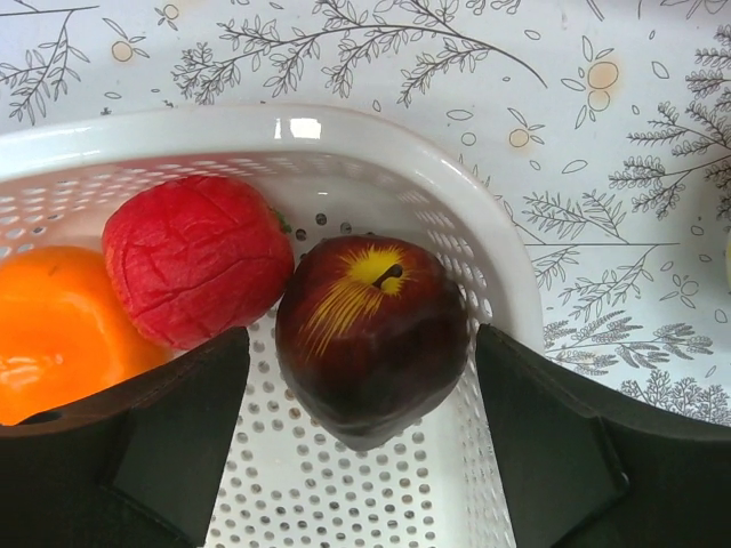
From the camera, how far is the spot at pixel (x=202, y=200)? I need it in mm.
157

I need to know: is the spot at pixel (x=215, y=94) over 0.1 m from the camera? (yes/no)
Yes

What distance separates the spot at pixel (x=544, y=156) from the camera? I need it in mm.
201

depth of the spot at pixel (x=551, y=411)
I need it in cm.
8.7

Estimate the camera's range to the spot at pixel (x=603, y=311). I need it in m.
0.224

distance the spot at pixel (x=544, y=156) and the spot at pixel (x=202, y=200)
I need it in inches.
5.8

